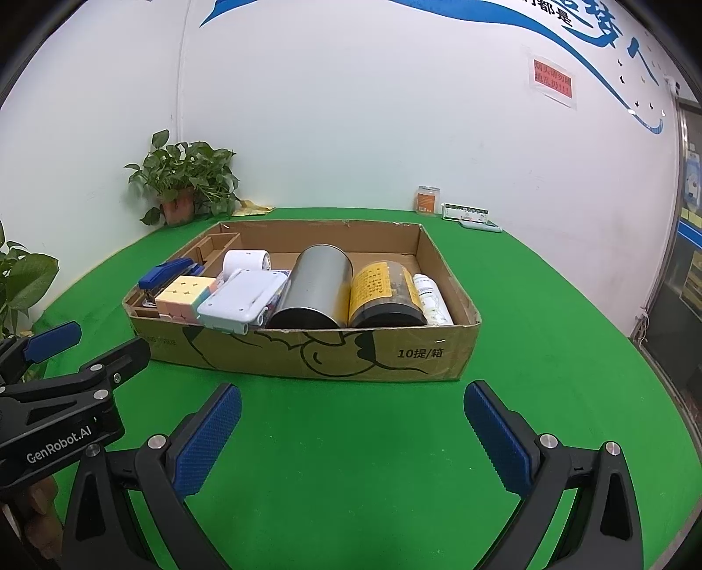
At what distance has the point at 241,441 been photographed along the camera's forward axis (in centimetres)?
21.8

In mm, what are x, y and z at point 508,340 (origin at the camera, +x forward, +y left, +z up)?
(353, -233, -55)

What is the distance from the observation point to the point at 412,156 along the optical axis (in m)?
0.911

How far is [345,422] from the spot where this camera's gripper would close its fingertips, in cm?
14.2

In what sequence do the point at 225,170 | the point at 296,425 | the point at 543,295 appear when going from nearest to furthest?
the point at 296,425 < the point at 543,295 < the point at 225,170

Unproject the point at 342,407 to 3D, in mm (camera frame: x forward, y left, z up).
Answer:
(263, 10, -106)

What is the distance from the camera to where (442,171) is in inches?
36.66

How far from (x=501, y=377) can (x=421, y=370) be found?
11.4cm

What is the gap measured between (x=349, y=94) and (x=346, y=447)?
3.538 ft

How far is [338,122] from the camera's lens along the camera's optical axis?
0.852 m

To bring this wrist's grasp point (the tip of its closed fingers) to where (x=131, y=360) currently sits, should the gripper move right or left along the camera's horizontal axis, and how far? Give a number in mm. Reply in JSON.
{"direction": "left", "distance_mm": 126}

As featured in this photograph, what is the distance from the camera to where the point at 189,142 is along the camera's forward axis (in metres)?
0.861

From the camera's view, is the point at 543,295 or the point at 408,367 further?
the point at 543,295

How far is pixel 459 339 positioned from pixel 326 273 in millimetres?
173

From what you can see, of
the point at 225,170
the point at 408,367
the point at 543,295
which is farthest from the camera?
the point at 225,170

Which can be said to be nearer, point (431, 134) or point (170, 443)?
point (170, 443)

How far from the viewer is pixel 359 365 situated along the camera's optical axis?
27.7cm

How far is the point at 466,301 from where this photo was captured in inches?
11.87

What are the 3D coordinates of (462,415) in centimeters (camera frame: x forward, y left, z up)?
(25.0, -11.5, -11.8)

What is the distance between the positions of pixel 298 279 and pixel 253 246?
1.062 ft

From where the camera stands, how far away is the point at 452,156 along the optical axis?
35.27 inches

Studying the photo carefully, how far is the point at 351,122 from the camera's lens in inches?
33.50

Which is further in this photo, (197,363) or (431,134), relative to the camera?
(431,134)

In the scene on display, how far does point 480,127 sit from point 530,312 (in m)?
0.845

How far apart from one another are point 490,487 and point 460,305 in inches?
8.51

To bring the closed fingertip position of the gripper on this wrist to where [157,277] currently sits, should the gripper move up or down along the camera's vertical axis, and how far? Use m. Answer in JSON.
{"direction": "up", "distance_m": 0.071}

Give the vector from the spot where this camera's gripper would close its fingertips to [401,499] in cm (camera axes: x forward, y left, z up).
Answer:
(4.9, -3.9, -12.6)
